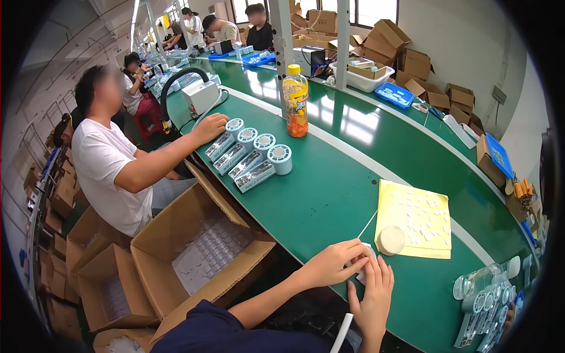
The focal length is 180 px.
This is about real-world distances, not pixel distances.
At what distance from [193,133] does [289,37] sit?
1.371 feet

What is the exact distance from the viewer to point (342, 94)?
75.1cm

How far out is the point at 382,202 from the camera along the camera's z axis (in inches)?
14.51

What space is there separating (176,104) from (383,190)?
4.137 feet

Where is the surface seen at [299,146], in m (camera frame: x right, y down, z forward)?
(0.064, -0.081, 0.530)

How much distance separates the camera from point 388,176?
419 millimetres

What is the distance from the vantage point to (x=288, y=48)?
0.40 m

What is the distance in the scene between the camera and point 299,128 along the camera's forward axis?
514 millimetres

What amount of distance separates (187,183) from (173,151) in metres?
0.36

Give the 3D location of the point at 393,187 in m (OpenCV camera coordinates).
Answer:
(0.290, 0.033, 0.384)

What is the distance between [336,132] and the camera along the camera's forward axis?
886mm

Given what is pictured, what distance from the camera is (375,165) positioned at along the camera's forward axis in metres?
0.45

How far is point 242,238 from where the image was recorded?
740 millimetres

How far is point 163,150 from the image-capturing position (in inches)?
18.59

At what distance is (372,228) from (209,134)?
1.805 ft

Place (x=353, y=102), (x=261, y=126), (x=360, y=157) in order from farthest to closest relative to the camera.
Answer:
(x=353, y=102) → (x=261, y=126) → (x=360, y=157)

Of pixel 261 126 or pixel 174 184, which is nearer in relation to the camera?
pixel 261 126

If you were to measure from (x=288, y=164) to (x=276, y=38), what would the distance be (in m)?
0.35

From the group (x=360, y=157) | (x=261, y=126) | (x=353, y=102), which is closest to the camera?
(x=360, y=157)

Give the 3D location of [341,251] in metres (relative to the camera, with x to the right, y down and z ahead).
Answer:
(0.110, 0.132, 0.276)

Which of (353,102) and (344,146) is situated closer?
(344,146)

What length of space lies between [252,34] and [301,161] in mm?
1950
